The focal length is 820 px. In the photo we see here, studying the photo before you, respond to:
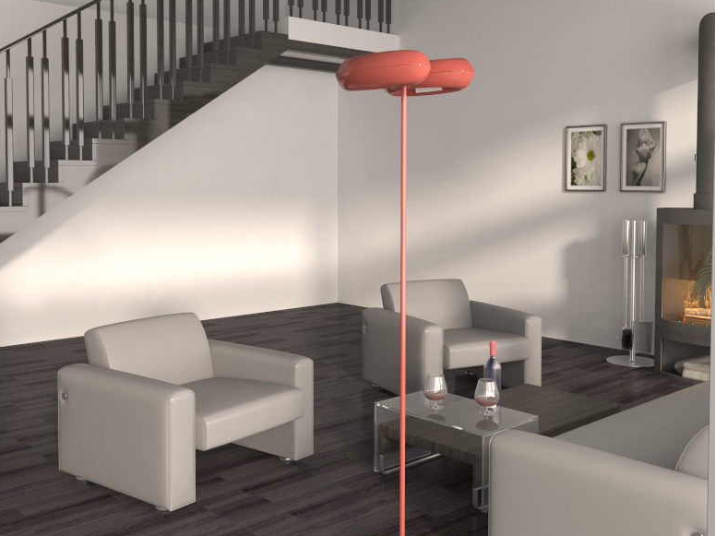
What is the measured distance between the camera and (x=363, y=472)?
4090 mm

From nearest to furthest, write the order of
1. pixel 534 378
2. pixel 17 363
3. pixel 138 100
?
1. pixel 534 378
2. pixel 17 363
3. pixel 138 100

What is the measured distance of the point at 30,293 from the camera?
7249mm

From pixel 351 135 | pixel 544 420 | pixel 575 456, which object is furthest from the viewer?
pixel 351 135

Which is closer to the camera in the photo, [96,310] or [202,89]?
[202,89]

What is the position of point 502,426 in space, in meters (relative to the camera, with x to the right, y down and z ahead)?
(0.64, 0.70, 3.65)

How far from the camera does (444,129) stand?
829 cm

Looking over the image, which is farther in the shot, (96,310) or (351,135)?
(351,135)

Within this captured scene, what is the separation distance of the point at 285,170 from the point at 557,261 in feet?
10.6

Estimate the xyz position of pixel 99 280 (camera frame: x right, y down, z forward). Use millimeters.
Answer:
(-2408, 117, 7669)

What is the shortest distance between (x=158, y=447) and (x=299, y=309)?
5652 mm

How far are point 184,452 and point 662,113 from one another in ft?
15.9

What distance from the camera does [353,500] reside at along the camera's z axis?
3742mm

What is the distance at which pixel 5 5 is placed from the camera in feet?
22.5

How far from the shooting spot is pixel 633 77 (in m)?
6.72

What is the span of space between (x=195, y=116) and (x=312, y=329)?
2.45 metres

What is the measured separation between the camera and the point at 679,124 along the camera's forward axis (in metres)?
6.47

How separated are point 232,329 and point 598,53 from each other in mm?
4208

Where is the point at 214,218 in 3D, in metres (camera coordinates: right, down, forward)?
(-1.48, -0.52, 8.46)

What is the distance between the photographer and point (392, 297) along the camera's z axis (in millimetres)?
5714

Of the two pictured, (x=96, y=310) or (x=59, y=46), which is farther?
(x=96, y=310)

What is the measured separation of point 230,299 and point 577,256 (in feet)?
11.9

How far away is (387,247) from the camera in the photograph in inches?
356
